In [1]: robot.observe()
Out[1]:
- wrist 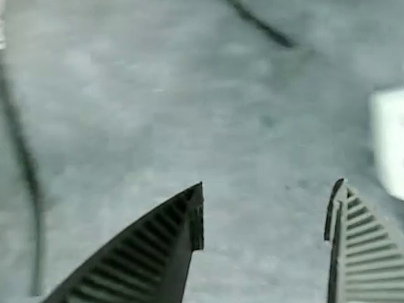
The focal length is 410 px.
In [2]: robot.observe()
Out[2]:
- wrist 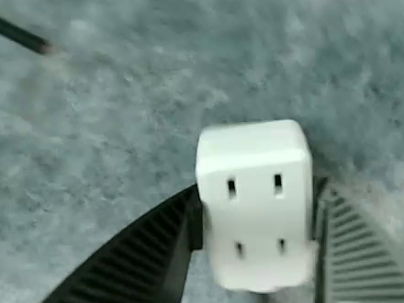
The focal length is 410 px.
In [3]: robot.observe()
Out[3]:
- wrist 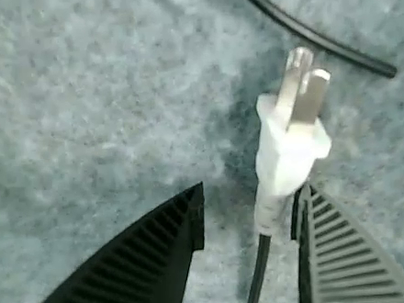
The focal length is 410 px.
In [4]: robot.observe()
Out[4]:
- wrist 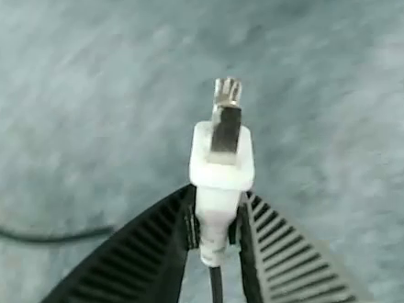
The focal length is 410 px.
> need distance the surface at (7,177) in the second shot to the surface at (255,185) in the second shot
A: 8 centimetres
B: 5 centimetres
A
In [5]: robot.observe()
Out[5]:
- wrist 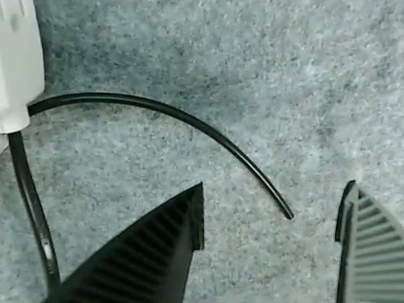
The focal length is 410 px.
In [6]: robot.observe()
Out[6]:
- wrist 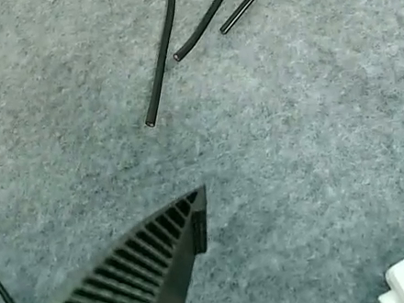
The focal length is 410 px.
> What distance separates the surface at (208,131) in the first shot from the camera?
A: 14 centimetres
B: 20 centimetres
B
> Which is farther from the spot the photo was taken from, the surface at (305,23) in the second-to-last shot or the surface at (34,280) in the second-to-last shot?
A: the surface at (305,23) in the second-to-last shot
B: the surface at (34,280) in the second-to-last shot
B
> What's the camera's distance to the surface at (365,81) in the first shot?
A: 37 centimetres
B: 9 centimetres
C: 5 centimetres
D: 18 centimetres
D
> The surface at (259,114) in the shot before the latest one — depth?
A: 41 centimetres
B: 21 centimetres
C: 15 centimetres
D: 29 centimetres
C
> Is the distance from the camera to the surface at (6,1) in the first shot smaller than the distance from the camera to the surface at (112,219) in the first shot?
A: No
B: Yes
B
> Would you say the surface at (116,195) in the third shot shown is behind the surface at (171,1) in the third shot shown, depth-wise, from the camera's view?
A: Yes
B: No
A
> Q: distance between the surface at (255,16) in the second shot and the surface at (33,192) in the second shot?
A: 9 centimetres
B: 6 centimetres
A
